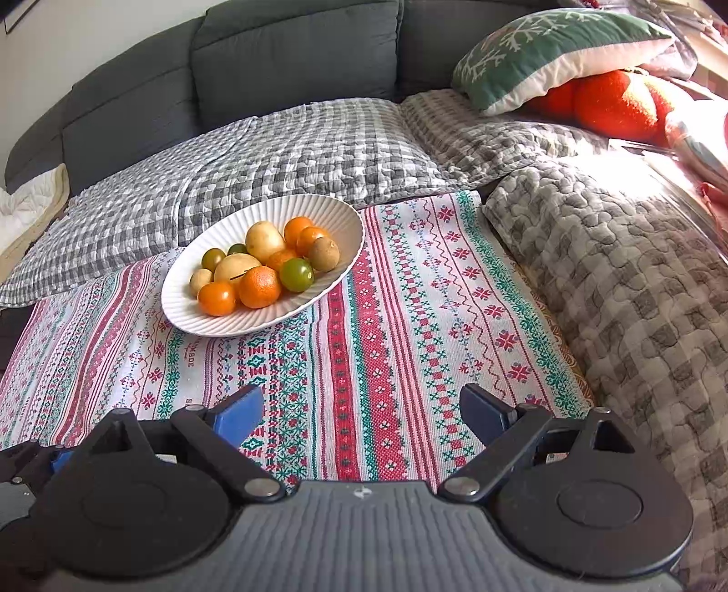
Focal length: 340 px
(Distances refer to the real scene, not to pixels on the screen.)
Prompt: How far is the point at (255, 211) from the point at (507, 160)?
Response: 0.297 m

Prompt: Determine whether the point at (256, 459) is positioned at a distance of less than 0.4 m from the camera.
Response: Yep

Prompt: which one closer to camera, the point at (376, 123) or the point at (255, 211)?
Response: The point at (255, 211)

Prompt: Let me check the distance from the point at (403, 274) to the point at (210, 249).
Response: 0.196 m

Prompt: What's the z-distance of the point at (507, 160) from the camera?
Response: 0.329 m

